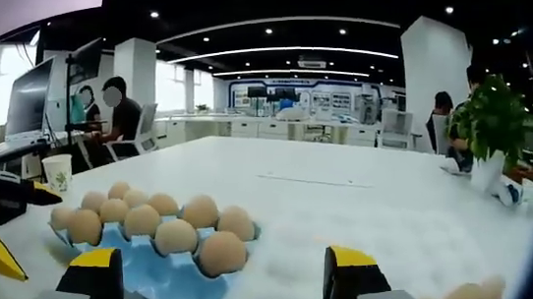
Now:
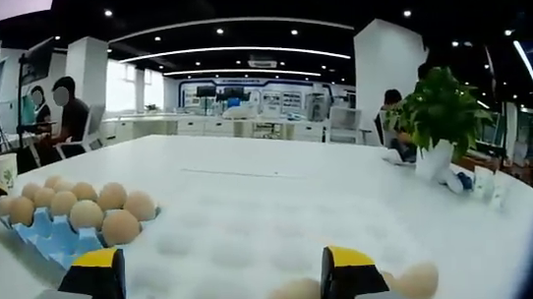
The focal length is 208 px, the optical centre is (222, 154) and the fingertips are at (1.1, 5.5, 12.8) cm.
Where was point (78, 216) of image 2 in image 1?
[165, 238]
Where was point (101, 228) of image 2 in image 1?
[196, 251]
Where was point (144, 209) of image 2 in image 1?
[241, 227]
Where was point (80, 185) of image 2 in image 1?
[157, 196]
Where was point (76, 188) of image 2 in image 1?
[153, 200]
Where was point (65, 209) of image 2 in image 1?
[145, 227]
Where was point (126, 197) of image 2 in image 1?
[218, 212]
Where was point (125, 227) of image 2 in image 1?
[226, 251]
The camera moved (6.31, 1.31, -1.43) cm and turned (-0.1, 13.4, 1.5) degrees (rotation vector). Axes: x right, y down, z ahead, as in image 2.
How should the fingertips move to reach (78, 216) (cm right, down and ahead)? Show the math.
Same point in image 1: (165, 238)
Lens distortion: too large to triangulate
Estimated depth ≈ 17.3 cm
Right of the camera ≈ -15.2 cm
Down from the camera ≈ 6.6 cm
Offset = (right, down, depth) - fingertips = (-15.2, 6.6, 17.3) - (1.1, 5.5, 12.8) = (-16.3, 1.1, 4.5) cm
Would the fingertips close on that exact spot? no
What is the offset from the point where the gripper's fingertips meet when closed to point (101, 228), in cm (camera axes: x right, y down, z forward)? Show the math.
Same point in image 1: (196, 251)
Lens distortion: too large to triangulate
Estimated depth ≈ 17.5 cm
Right of the camera ≈ -12.2 cm
Down from the camera ≈ 7.5 cm
Offset = (right, down, depth) - fingertips = (-12.2, 7.5, 17.5) - (1.1, 5.5, 12.8) = (-13.3, 2.0, 4.7) cm
Would the fingertips close on that exact spot? no
